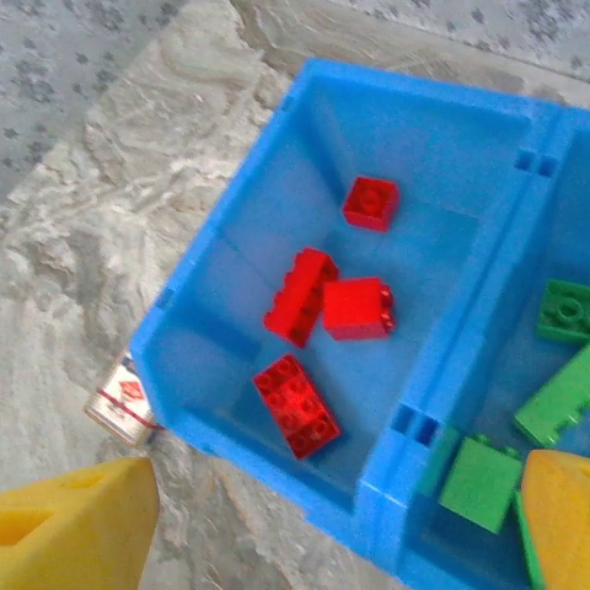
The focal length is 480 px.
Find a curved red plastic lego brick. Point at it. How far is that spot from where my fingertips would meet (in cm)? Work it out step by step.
Where the fingertips would meet: at (340, 477), depth ~ 9.3 cm
Curved red plastic lego brick: at (373, 199), depth ~ 35.1 cm
Ahead = object depth - fingertip depth = 35.1 - 9.3 = 25.8 cm
Right of the fingertips ~ 2.7 cm
Down from the fingertips ~ -10.5 cm
Distance = sqrt(ahead**2 + right**2 + down**2) = sqrt(25.8**2 + 2.7**2 + (-10.5)**2) = 28.0 cm
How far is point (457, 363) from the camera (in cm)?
20.3
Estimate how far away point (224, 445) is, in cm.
27.5
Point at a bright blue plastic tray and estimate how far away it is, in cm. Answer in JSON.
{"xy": [525, 191], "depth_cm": 22.4}
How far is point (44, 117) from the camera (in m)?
0.546
